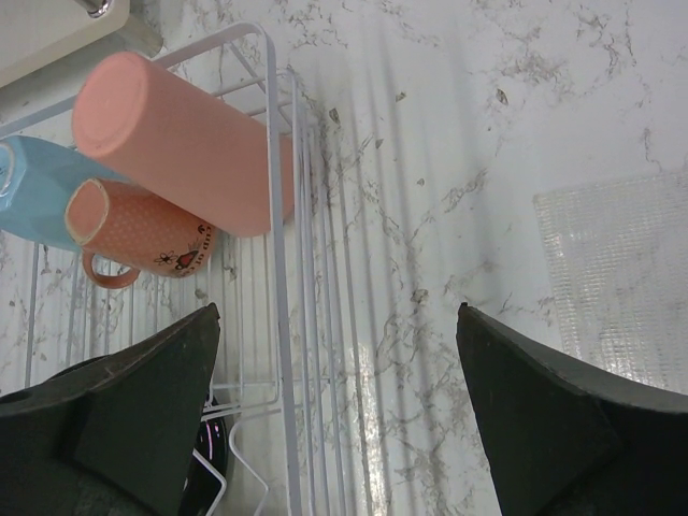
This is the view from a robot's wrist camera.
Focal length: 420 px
**Question:** Tapping the tall pink cup at (144,123) on its right edge sends it which way, away from the centre or toward the centre of the image?
**Answer:** away from the centre

**Question:** To bring the light blue cup at (41,172) to the middle of the view, should the image content be dragged left or right?
**Answer:** right

**Question:** After mirroring the image left-to-right, is the tall pink cup at (144,123) on the left or right side?
**Answer:** right

